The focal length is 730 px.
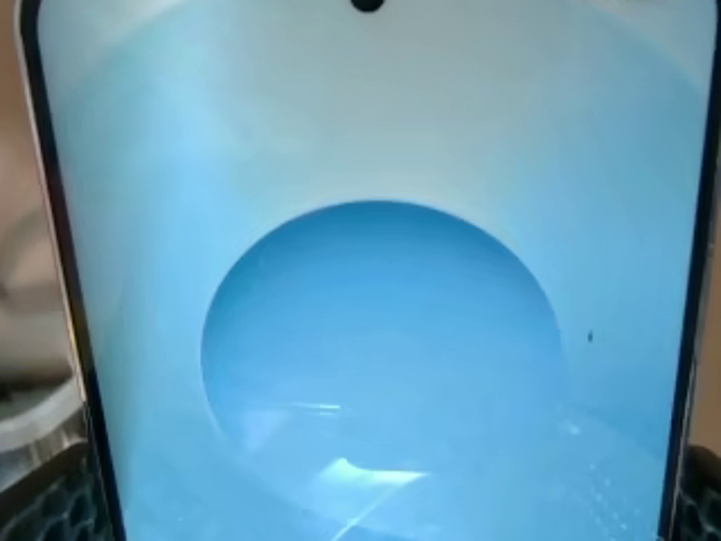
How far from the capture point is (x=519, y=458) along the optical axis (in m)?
0.085

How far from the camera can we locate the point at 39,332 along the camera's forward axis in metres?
0.513

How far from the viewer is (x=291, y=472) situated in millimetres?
87

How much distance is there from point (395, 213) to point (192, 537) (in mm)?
48

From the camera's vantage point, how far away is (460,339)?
0.263 feet

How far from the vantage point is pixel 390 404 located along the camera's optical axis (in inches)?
3.28

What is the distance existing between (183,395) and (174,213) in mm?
22

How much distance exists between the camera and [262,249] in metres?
0.077

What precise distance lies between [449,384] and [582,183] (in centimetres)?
2.6

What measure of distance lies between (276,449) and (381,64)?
0.045m

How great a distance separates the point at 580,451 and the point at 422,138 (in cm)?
4.1

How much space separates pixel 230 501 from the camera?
0.089 meters

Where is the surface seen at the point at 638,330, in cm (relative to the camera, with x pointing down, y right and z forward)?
(0.6, 3.0, 7.9)

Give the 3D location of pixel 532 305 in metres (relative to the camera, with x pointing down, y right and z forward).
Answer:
(0.004, 0.018, 0.078)

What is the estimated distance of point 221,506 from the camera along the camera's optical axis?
0.294ft

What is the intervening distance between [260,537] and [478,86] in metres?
0.059

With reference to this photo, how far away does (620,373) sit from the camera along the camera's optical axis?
0.265ft

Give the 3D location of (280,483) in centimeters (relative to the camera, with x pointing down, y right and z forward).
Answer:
(2.5, -0.9, 8.8)
